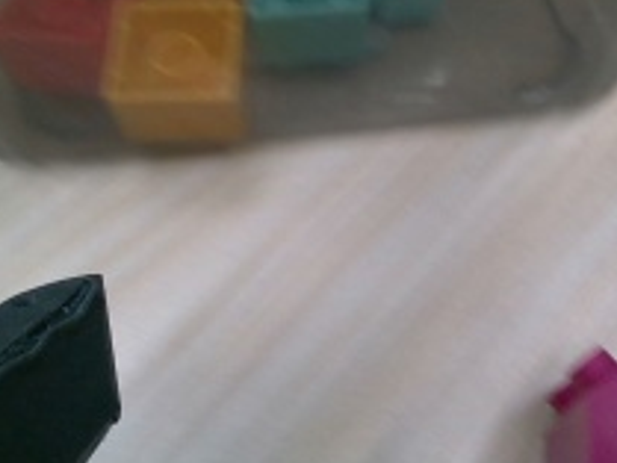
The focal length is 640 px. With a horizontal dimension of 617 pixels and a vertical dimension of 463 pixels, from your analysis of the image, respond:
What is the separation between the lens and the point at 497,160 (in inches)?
7.08

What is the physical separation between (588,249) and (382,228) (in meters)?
0.055

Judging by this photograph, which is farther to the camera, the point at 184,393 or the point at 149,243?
the point at 149,243

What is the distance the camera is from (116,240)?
6.90 inches

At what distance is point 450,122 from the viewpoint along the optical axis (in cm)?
18.6

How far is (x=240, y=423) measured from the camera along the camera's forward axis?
0.147 meters

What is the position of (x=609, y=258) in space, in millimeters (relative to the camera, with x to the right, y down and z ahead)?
(79, 7, 161)

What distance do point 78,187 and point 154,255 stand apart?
3.3 cm

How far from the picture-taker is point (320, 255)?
16.8cm

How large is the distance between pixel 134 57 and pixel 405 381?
0.098 m

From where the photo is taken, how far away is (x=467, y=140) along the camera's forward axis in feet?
0.605

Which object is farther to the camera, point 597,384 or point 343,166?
point 343,166

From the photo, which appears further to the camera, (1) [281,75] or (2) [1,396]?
(1) [281,75]

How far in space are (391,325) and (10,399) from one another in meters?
0.102

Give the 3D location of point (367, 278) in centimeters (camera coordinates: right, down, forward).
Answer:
(1.5, 1.2, 16.3)

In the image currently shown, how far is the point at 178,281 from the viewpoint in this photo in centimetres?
16.7

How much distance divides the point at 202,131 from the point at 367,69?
1.88 inches

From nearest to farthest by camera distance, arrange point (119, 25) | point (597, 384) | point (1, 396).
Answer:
point (1, 396) → point (597, 384) → point (119, 25)

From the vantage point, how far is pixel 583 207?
0.556 ft

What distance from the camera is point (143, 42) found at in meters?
0.149

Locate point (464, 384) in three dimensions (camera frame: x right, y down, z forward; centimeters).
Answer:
(3.7, 3.6, 14.7)

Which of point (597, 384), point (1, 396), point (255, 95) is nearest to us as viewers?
point (1, 396)

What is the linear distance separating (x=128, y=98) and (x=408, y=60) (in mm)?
70
